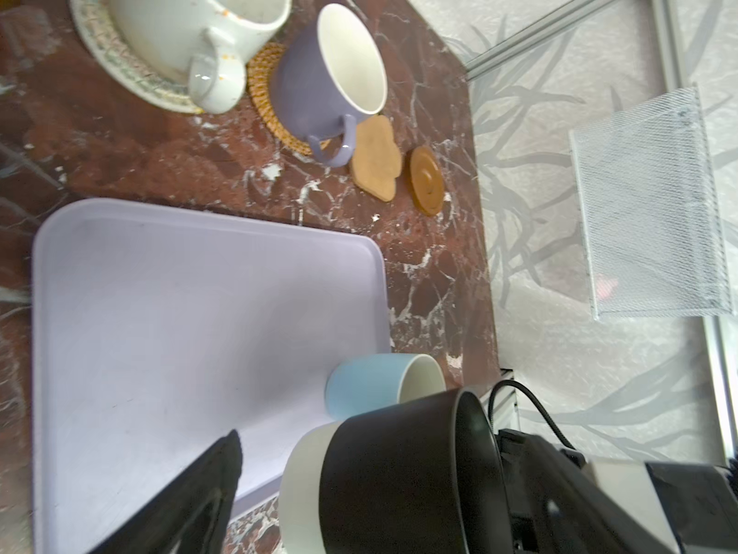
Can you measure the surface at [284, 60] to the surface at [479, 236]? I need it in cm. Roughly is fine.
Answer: Approx. 54cm
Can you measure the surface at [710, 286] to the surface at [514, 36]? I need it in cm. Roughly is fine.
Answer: Approx. 63cm
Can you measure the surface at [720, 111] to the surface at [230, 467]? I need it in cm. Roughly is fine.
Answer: Approx. 85cm
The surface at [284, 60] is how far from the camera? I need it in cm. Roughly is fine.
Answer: Approx. 29cm
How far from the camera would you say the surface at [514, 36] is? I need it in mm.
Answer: Approx. 720mm
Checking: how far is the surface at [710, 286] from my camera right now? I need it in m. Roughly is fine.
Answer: Approx. 0.51m
